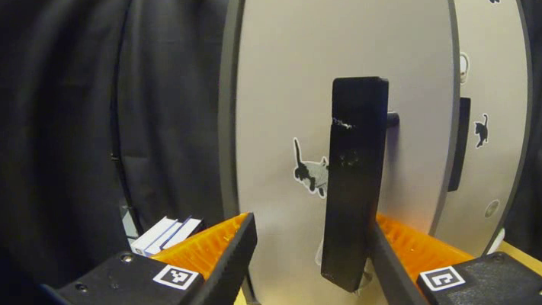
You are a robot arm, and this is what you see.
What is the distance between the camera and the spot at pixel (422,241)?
3.9 in

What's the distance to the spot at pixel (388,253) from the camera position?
3.8 in

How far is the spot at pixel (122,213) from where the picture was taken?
26.7 in

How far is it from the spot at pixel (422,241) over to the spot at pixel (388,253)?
0.9 in

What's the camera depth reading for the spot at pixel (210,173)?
28.7 in

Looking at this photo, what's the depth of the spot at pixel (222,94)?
11.7 in

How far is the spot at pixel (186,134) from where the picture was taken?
27.0 in

